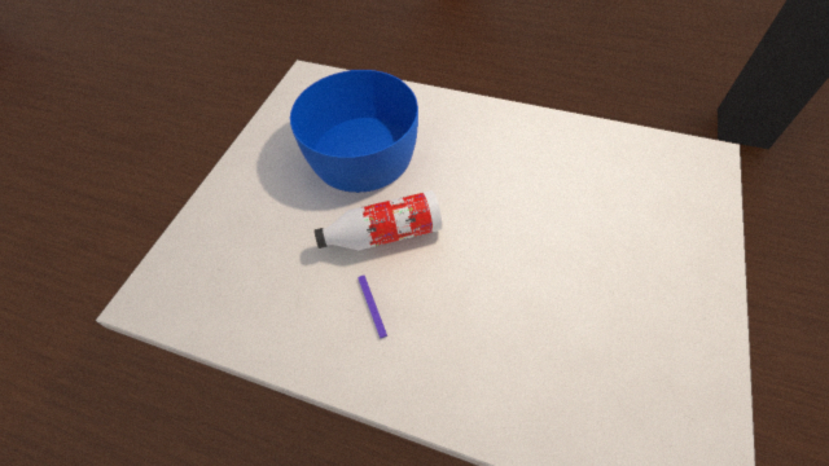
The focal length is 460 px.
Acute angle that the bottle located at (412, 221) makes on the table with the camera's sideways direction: 15°
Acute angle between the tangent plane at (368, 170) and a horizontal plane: 85°
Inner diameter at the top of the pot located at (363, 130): 206 millimetres
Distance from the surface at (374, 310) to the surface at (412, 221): 140 millimetres
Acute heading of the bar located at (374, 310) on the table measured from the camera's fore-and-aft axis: 18°
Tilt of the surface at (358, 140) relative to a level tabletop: 0°
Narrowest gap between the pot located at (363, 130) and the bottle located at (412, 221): 52 millimetres
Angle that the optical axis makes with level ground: 56°
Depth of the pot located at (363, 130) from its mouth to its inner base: 97 millimetres
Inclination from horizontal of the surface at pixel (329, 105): 81°
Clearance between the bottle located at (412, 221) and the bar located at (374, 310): 39 millimetres
